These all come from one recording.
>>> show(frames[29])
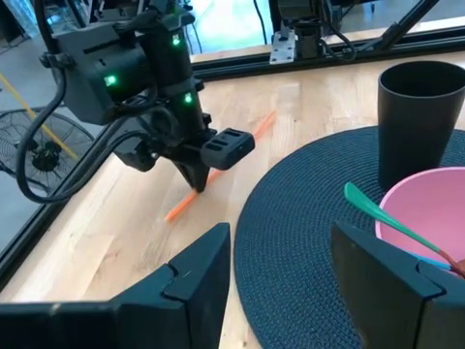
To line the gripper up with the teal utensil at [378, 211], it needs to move 9.3 centimeters to the right.
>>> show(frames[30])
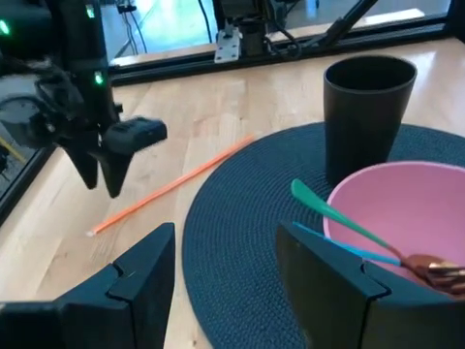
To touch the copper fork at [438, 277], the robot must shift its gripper 18.5 centimeters to the right, 10.4 centimeters down and 11.1 centimeters forward.
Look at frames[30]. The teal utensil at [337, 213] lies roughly 17.6 centimeters from the fingertips.
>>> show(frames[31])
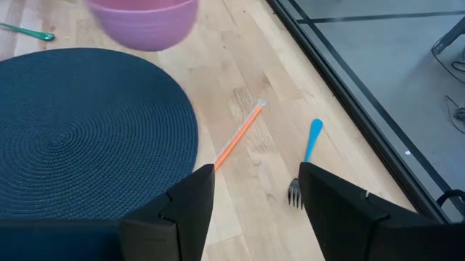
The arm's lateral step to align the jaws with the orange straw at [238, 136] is 0.3 centimeters to the left.
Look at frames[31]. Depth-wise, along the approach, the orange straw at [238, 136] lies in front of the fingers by 24.6 centimeters.
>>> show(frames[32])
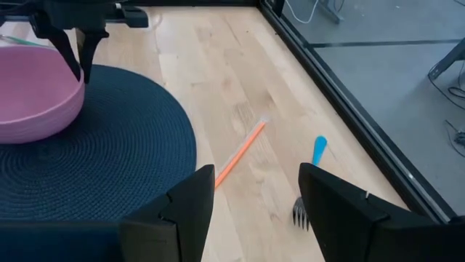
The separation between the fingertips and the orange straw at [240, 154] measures 24.5 centimeters.
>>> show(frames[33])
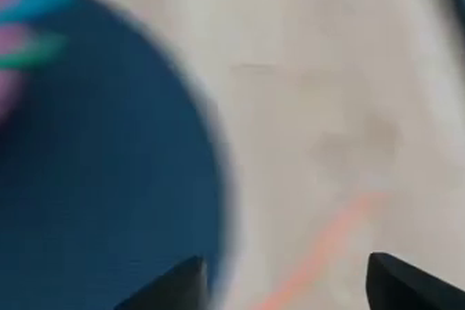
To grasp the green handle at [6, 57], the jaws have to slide left.
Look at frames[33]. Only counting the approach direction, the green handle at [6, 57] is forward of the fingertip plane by 15.6 centimeters.
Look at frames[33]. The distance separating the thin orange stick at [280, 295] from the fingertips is 21.2 centimeters.
